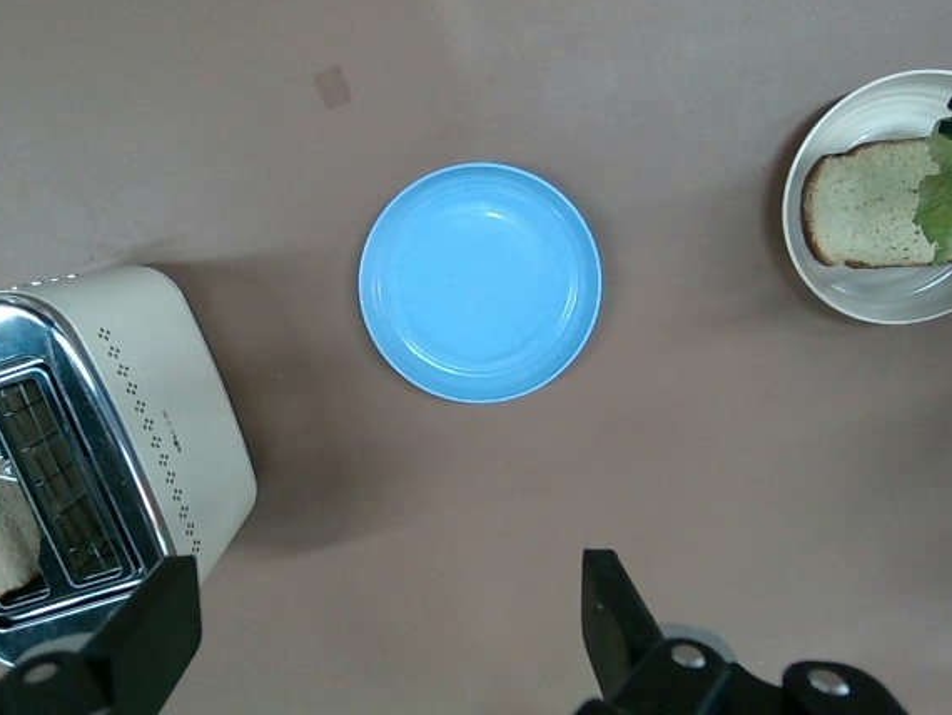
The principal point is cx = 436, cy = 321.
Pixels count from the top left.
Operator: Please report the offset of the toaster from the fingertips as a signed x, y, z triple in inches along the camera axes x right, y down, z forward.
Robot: (-8.0, -1.1, 8.9)
